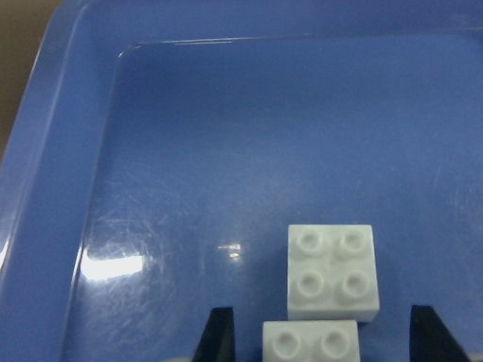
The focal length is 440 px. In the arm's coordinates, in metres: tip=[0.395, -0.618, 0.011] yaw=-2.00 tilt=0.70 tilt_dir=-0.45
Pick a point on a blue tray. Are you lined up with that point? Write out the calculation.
Blue tray: pixel (205, 110)
Where the gripper would land, going straight down: (321, 328)
Error right in the image: about -0.051 m
Error up in the image: about 0.107 m
Image right, in the arm's axes = (cos(yaw), sin(yaw)) = (cos(-2.00), sin(-2.00)) = (-0.416, -0.909)
Image up, in the arm's axes = (-sin(yaw), cos(yaw)) = (0.909, -0.416)
Move = error right * image right + error up * image up = -0.051 * (-0.416, -0.909) + 0.107 * (0.909, -0.416) = (0.118, 0.002) m
Target = tip + move = (0.395, -0.618) + (0.118, 0.002) = (0.513, -0.616) m
Distance to move = sqrt(0.118^2 + 0.002^2) = 0.118 m
Lined up (within 0.02 m)? 0.118 >= 0.02, so no
